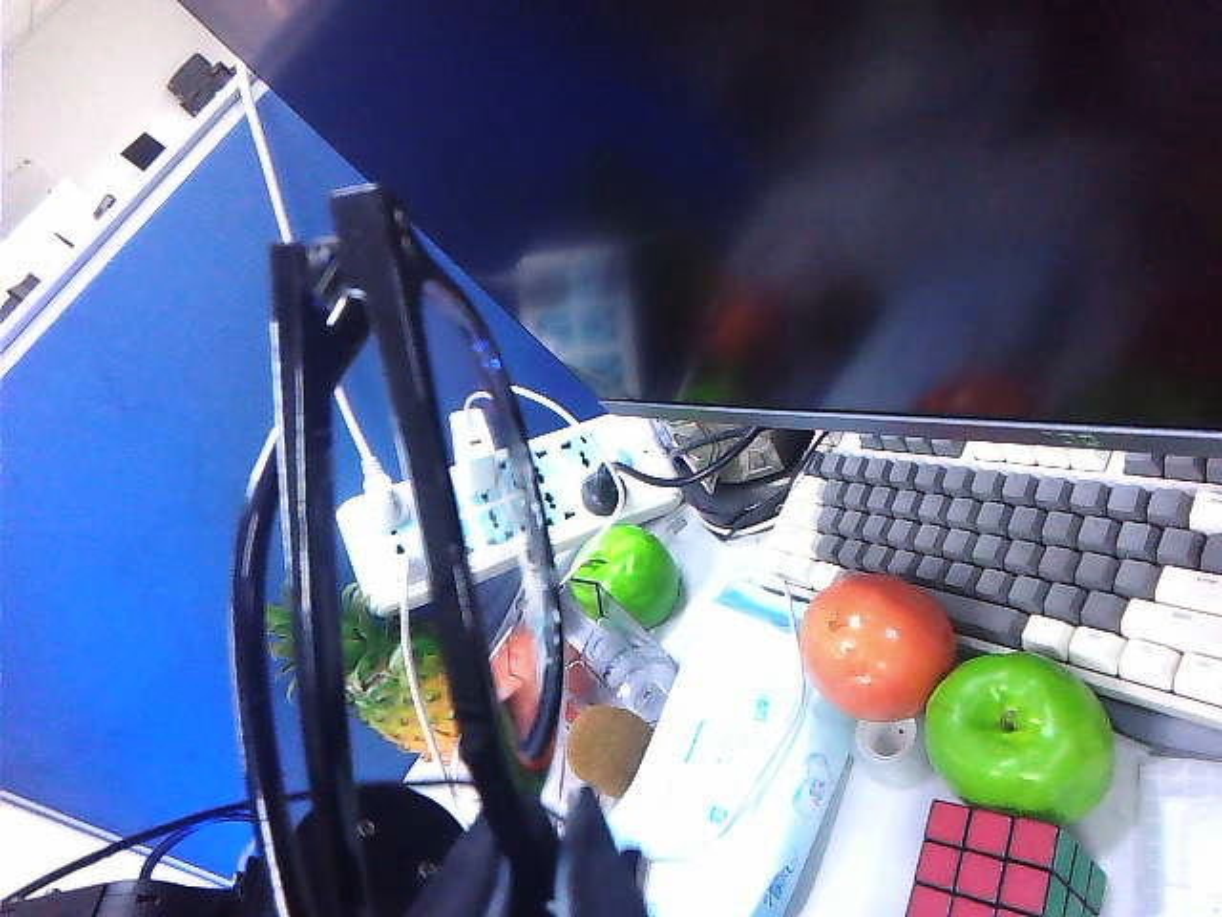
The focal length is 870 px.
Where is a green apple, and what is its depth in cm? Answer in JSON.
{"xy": [1020, 740], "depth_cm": 38.6}
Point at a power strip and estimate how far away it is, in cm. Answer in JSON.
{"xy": [388, 554], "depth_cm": 67.4}
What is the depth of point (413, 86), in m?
0.34
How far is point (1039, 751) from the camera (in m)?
0.38
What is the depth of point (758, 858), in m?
0.46
